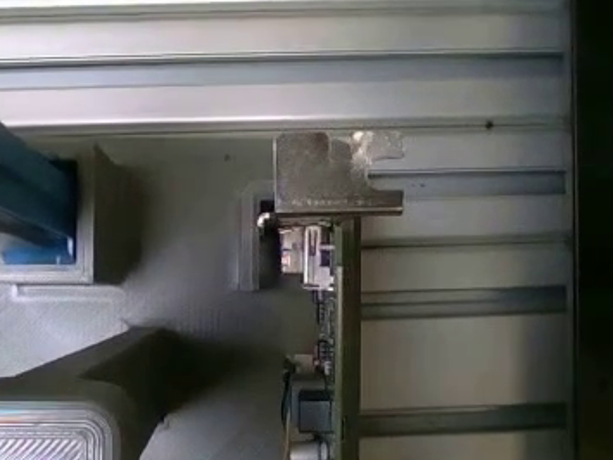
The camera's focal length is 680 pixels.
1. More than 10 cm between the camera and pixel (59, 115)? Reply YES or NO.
YES
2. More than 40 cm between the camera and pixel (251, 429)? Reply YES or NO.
NO
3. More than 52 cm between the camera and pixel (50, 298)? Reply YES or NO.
NO
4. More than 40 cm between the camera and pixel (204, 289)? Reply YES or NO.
NO
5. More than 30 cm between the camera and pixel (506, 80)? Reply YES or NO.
NO
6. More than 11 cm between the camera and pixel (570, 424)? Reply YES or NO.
YES
